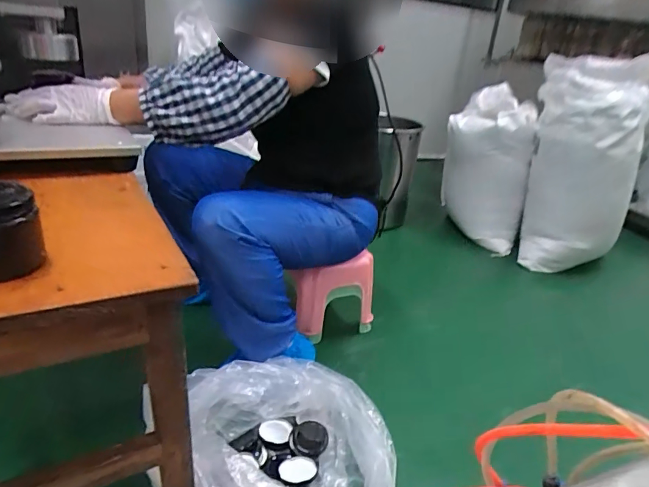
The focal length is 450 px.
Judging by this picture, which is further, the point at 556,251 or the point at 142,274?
the point at 556,251

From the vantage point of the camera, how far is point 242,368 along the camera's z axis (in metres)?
0.821

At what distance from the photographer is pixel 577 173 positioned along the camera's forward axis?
1.379 metres

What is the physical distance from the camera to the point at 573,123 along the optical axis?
50.88 inches

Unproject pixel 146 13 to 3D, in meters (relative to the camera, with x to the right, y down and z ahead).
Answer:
(-0.698, -0.905, 1.774)

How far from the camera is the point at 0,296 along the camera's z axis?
0.354 meters

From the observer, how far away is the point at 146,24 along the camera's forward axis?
178.5 centimetres

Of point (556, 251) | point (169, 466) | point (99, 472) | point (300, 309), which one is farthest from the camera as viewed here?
point (556, 251)

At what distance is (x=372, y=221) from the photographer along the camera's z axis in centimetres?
97.7

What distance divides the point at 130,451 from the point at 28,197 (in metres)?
0.272

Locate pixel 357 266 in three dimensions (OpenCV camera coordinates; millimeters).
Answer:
(79, 56, 1056)

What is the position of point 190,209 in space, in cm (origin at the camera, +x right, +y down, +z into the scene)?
(-31.8, -8.0, 107.2)

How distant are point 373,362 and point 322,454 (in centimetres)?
31.0

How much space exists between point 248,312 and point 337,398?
0.731 feet

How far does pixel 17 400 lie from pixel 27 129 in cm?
47.5

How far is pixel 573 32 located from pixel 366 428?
159.2 cm

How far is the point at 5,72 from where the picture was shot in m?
0.737

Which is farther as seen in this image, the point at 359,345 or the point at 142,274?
the point at 359,345

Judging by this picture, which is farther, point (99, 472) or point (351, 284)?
point (351, 284)

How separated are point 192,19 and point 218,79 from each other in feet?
3.787

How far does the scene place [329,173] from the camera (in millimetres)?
1024

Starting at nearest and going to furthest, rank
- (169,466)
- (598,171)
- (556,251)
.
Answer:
1. (169,466)
2. (598,171)
3. (556,251)

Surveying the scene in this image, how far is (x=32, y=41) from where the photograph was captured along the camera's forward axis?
73.1 cm
